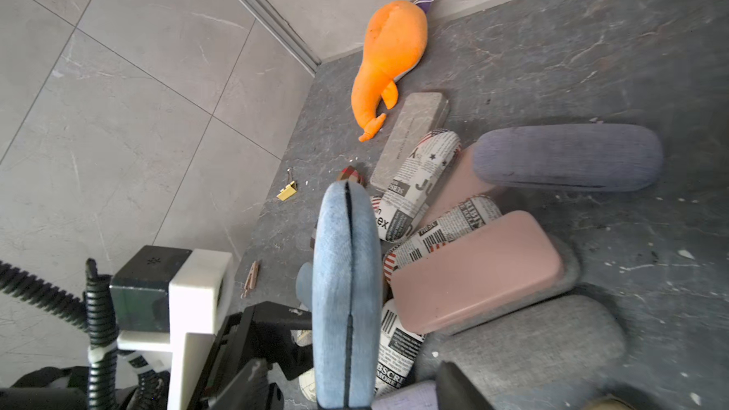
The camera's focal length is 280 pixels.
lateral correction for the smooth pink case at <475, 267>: Right.
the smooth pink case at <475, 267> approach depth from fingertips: 17 centimeters.
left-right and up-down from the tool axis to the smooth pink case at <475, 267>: Right 12 centimeters, down 8 centimeters.
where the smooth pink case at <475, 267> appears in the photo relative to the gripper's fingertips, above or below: Above.
